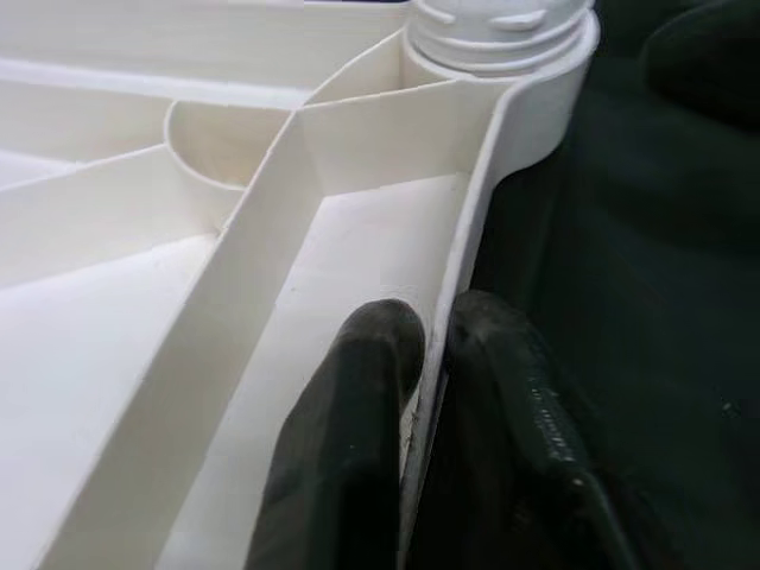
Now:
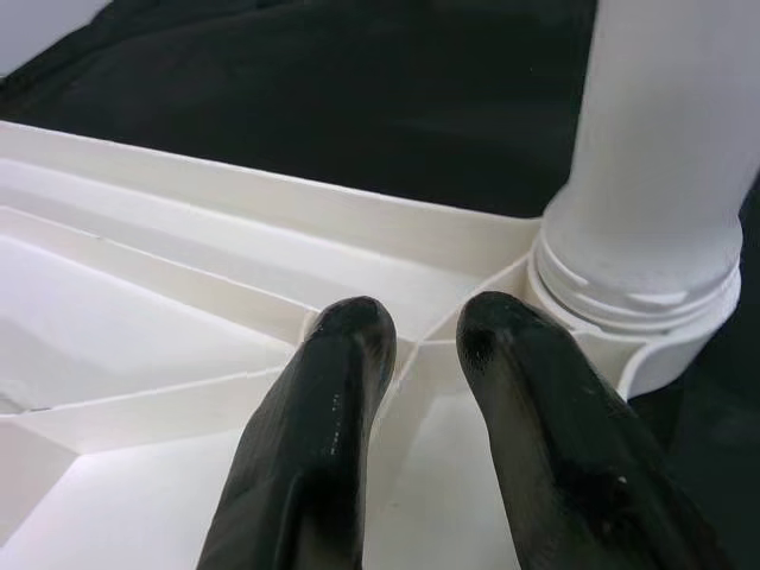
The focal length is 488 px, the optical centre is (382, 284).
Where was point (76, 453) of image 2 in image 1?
out of view
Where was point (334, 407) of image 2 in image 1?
on the gripper
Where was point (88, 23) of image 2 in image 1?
out of view
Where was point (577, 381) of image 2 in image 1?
on the gripper
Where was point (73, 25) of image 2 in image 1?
out of view
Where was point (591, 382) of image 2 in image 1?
on the gripper
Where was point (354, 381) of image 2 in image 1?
on the gripper
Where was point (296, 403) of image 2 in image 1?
on the gripper
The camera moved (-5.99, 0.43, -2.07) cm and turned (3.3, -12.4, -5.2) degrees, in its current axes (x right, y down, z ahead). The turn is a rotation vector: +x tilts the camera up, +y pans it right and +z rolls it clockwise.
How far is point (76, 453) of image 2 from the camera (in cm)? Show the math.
In image 1: out of view, so can't triangulate
Estimated depth ≈ 18.1 cm
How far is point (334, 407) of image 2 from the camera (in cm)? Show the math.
In image 1: it moves with the camera, so can't triangulate
Estimated depth ≈ 6.3 cm
